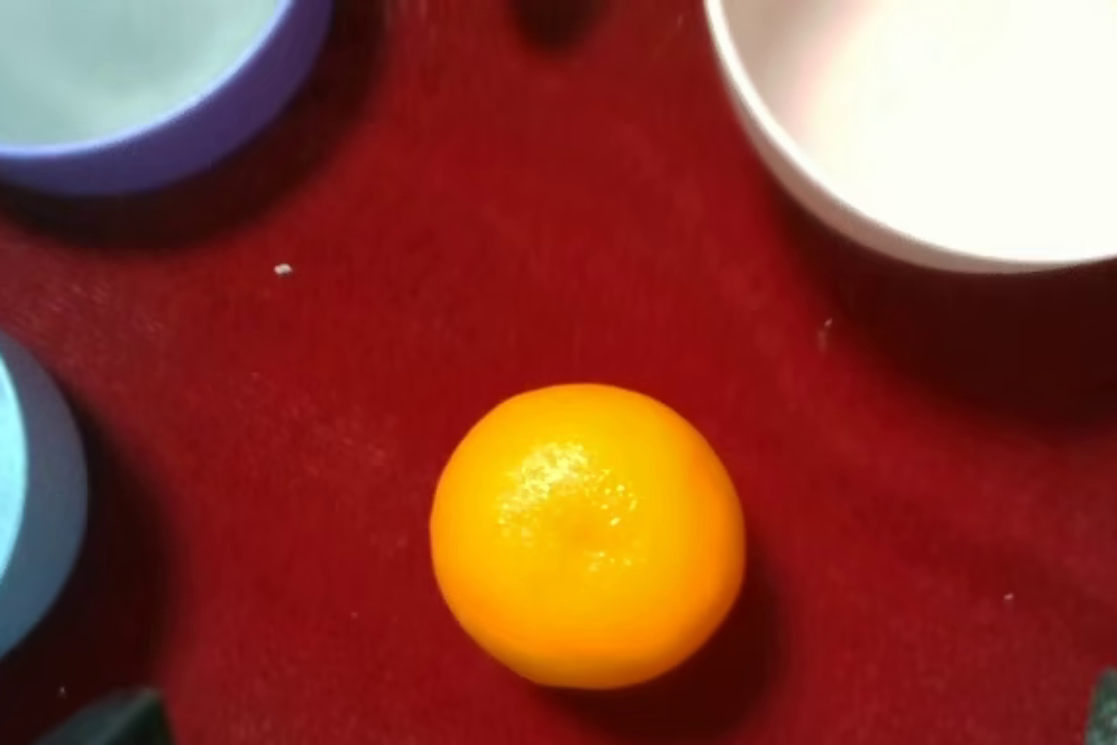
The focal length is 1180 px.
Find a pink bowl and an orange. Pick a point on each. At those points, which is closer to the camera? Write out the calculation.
Pink bowl: pixel (953, 136), depth ~ 34.3 cm
Orange: pixel (588, 534), depth ~ 26.0 cm
Depths: 26.0 < 34.3
Closer to the camera: orange
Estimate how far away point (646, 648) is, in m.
0.263
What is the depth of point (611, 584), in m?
0.259
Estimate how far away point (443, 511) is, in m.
0.274
